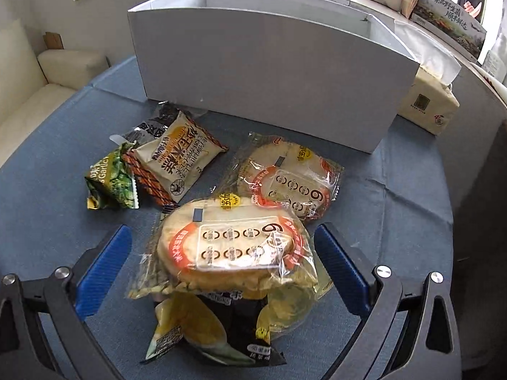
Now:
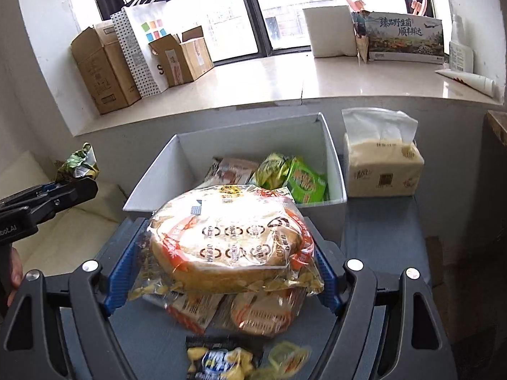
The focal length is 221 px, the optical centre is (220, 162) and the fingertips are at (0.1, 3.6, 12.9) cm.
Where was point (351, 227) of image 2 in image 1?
[387, 134]
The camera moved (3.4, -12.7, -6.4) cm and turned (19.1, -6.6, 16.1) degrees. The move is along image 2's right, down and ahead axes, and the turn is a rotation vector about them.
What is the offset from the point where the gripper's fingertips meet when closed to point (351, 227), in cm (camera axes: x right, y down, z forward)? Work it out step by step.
In image 1: (387, 134)
Lens distortion: too large to triangulate
Depth by eye ≈ 28.1 cm
Right of the camera ≈ 19.8 cm
Down from the camera ≈ 9.9 cm
Offset = (right, down, depth) - fingertips = (19.8, 9.9, 28.1) - (0.1, 3.6, 12.9) = (19.7, 6.3, 15.2) cm
If I closed now, would that point be between the fingertips? no
